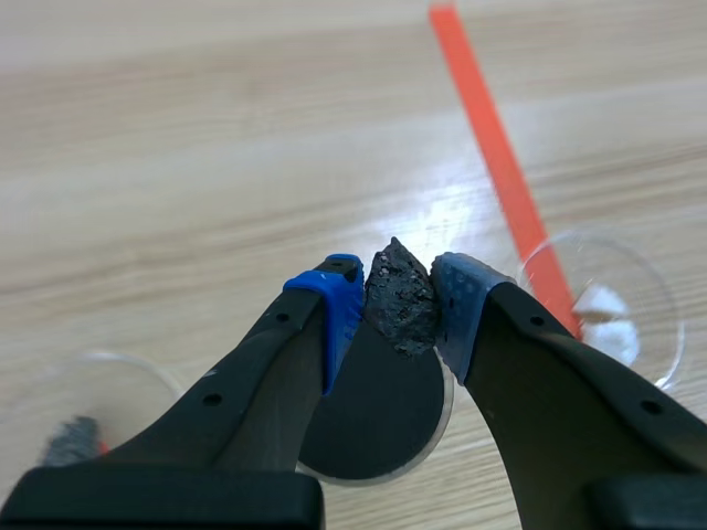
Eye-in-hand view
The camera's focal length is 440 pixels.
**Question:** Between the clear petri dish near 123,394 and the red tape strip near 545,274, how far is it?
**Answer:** 21.8 centimetres

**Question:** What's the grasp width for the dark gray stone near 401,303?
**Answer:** 3.2 centimetres

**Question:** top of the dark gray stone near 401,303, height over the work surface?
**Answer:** 7.2 centimetres

